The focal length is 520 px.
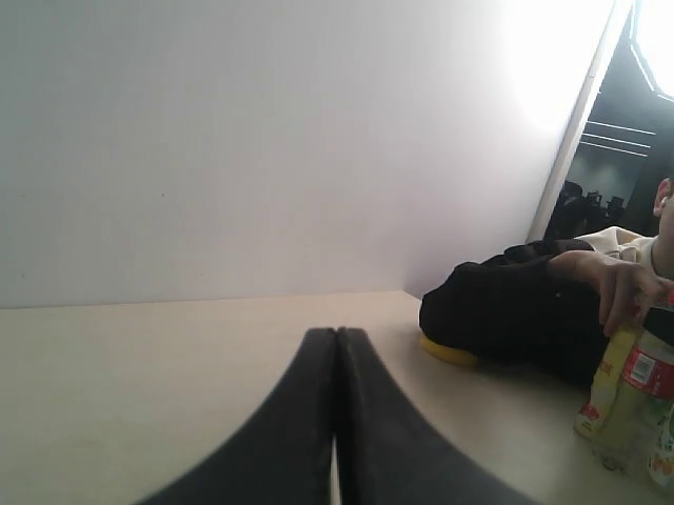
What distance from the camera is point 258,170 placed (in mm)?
815

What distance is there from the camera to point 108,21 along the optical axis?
0.619 metres

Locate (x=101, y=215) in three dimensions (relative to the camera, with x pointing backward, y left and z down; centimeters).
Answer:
(-69.1, 30.9, -1.9)

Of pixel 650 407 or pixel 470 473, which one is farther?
pixel 650 407

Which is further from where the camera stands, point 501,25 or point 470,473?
point 501,25

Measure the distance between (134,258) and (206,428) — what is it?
0.315m

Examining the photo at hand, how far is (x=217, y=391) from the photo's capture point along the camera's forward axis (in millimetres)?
583

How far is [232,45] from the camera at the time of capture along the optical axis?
0.719 meters

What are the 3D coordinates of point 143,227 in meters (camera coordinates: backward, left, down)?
(-0.732, 0.269, -0.002)

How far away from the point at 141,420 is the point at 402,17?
0.719 meters

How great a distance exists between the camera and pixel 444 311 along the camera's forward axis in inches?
30.15

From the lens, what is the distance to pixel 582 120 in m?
1.220

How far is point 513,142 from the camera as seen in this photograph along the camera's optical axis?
117.0 cm

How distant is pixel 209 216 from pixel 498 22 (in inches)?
26.31

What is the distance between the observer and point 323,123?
0.857 metres

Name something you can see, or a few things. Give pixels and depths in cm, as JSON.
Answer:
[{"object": "red label", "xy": [660, 376], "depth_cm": 49.9}]

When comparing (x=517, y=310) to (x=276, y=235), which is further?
(x=276, y=235)

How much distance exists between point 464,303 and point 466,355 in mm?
101
